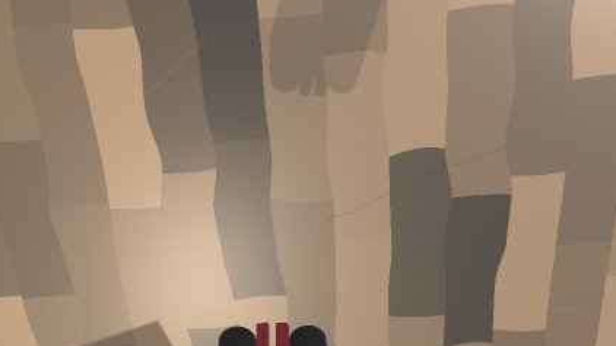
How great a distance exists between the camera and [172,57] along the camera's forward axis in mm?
108

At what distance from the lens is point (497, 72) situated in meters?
0.109

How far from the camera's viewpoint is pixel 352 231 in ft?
0.395

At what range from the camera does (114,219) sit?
119 mm

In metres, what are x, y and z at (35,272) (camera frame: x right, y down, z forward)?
(-0.044, 0.016, 0.123)

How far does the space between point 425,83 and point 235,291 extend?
0.045m

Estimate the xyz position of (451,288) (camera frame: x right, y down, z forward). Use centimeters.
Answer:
(2.3, 1.8, 12.5)

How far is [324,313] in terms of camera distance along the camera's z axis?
12.7 cm

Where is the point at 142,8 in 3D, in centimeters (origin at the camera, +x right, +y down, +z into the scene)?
(-2.2, -2.2, 10.4)

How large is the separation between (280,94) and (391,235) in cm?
2.9

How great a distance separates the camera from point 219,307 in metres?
0.126

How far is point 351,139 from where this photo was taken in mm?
114

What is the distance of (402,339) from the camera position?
13.0 centimetres

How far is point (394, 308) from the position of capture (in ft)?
0.417
